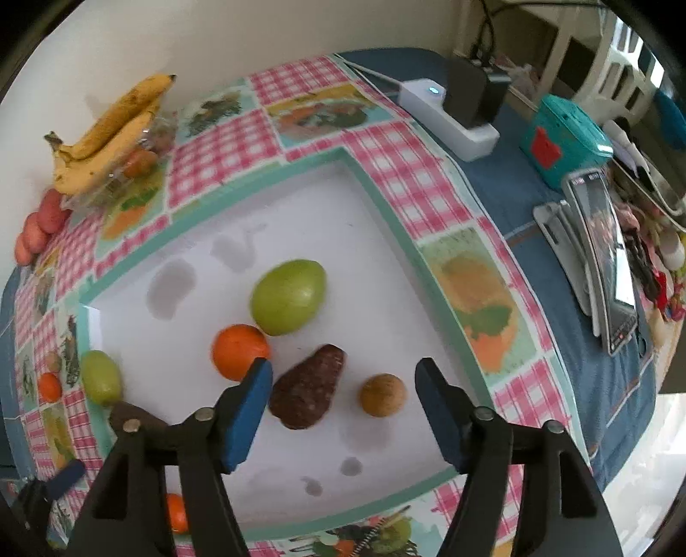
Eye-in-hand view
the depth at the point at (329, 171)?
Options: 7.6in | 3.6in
7.6in
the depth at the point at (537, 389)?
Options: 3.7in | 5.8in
5.8in
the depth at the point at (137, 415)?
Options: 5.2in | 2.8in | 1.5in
5.2in
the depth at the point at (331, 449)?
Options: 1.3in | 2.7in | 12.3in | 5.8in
5.8in
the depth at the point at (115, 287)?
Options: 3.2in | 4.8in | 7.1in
7.1in
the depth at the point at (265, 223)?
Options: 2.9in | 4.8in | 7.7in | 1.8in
7.7in
